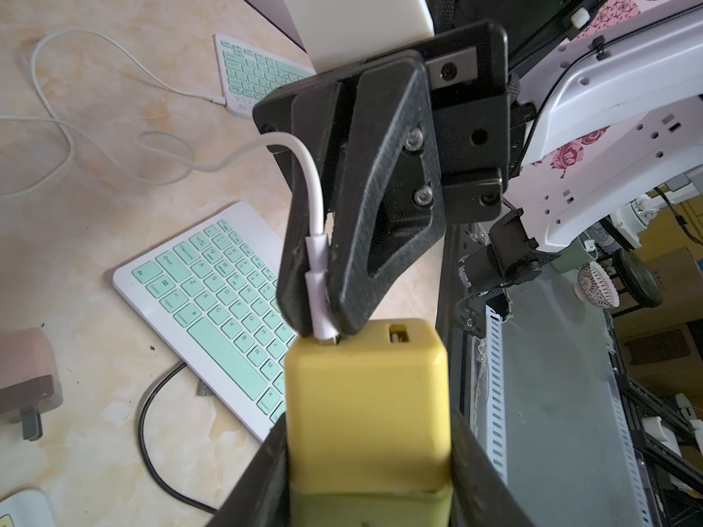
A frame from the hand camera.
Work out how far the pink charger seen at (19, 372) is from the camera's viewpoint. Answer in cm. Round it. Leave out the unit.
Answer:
19
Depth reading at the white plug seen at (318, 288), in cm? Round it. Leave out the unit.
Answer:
8
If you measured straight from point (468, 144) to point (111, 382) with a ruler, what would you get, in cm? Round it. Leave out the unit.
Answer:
29
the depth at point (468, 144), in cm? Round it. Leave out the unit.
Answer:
12
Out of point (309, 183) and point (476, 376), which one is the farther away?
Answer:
point (476, 376)
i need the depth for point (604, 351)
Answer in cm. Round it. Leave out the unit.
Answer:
70
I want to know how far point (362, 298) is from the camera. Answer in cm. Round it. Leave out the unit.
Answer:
8
